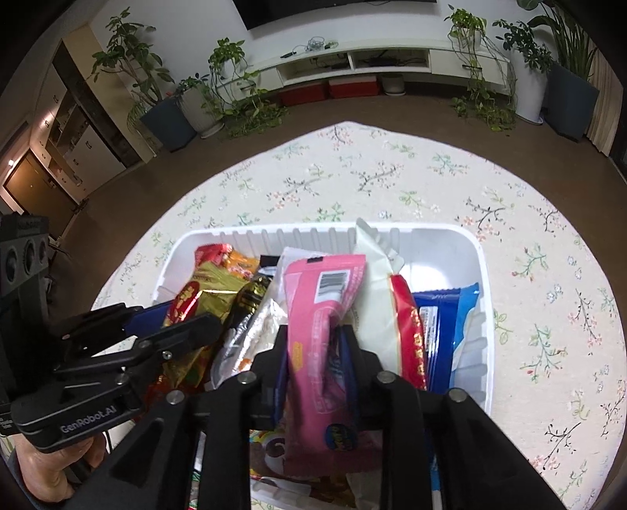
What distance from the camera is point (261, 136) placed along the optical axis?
1411 millimetres

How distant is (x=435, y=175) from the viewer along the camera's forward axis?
21.1 cm

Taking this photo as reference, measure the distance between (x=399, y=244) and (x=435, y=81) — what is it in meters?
1.891

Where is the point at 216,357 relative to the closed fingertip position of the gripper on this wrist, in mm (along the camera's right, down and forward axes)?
(-65, 19, 10)

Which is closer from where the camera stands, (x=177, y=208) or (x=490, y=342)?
(x=490, y=342)

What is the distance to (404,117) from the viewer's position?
3.650ft

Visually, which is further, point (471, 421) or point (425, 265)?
point (425, 265)

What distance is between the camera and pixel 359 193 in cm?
22.3

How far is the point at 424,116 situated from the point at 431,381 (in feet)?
4.917

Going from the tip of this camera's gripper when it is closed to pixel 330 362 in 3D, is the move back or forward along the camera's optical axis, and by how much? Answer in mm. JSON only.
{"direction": "back", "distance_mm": 34}

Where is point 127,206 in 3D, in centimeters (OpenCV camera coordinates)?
(-172.5, -61.0, 166.8)

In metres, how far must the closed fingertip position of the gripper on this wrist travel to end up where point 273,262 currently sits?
0.073

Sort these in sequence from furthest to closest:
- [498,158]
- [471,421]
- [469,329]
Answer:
[498,158]
[469,329]
[471,421]

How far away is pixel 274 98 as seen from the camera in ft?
5.020

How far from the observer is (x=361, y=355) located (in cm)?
8.8

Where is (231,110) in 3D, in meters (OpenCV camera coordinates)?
(-0.661, -1.284, 1.506)

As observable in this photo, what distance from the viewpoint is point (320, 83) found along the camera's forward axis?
1.367m

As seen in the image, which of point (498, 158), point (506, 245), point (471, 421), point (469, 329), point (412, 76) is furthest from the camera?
point (412, 76)

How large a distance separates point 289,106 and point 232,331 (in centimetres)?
202.1

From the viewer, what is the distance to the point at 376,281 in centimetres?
13.0

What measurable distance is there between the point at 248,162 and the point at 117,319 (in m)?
0.272

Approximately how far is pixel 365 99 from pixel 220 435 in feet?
6.167

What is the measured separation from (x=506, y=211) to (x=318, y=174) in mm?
204

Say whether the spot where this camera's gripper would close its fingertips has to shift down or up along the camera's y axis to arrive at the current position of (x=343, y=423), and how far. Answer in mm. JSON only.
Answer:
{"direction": "down", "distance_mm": 26}

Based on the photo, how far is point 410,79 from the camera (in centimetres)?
122.8

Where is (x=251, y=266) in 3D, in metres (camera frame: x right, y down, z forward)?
(-0.050, -0.004, 0.187)

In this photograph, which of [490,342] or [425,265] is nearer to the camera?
[490,342]
